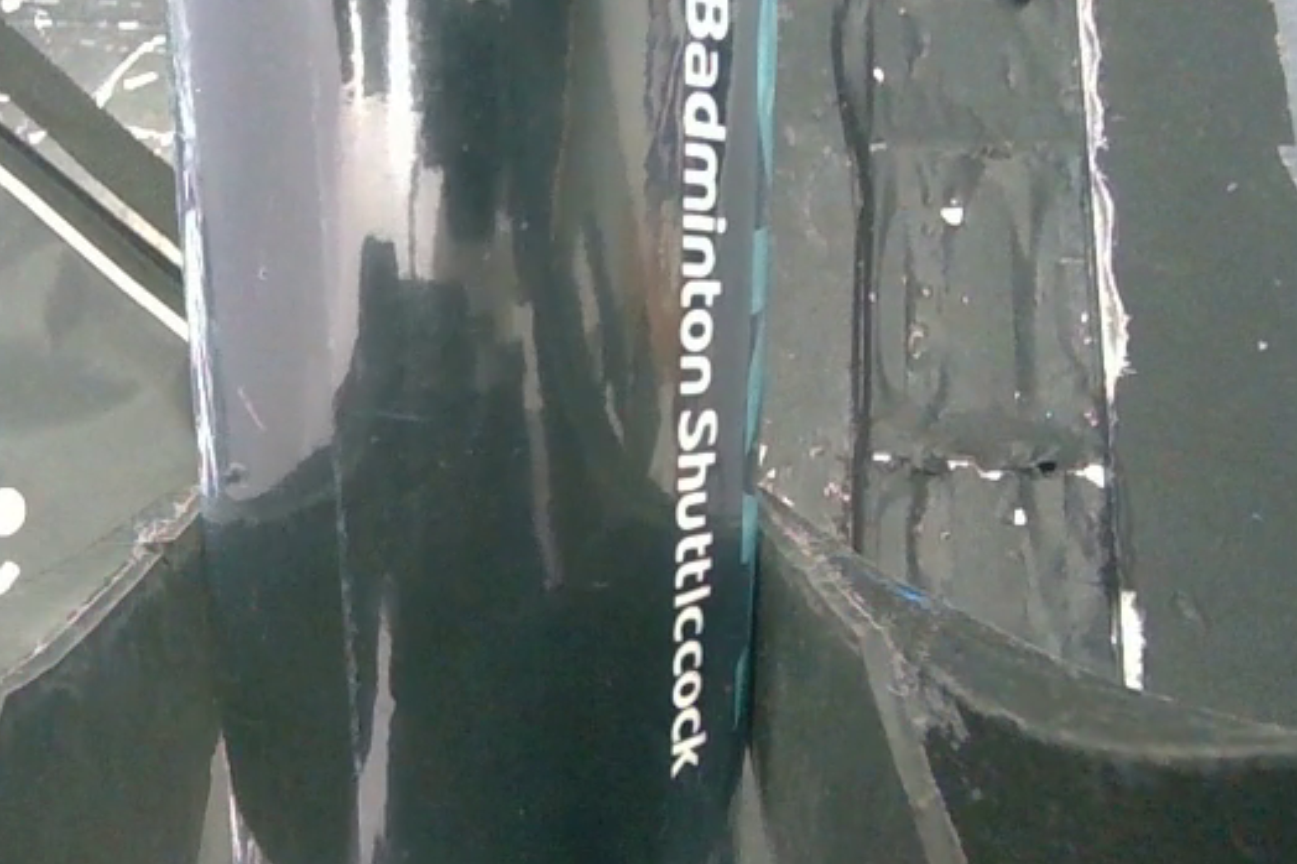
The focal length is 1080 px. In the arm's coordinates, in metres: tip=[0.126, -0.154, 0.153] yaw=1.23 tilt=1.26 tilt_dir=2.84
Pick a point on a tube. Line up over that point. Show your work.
Tube: at (461, 397)
Spot straight below the gripper: (484, 506)
Error right in the picture ≈ 0.005 m (measured parallel to the ground, though from here the point appears left of the landing spot)
Error up in the picture ≈ -0.005 m (measured parallel to the ground, though from here the point appears above the landing spot)
Picture right, in the arm's axes = (cos(yaw), sin(yaw)) = (cos(1.23), sin(1.23)) = (0.334, 0.942)
Picture up, in the arm's axes = (-sin(yaw), cos(yaw)) = (-0.942, 0.334)
Move = error right × picture right + error up × picture up = 0.005 × (0.334, 0.942) + (-0.005) × (-0.942, 0.334) = (0.006, 0.003) m
New position = tip + move = (0.126, -0.154) + (0.006, 0.003) = (0.132, -0.151) m
Distance to move = √(0.006² + 0.003²) = 0.007 m
Lined up before the move (within 0.02 m)? 0.007 < 0.02, so yes
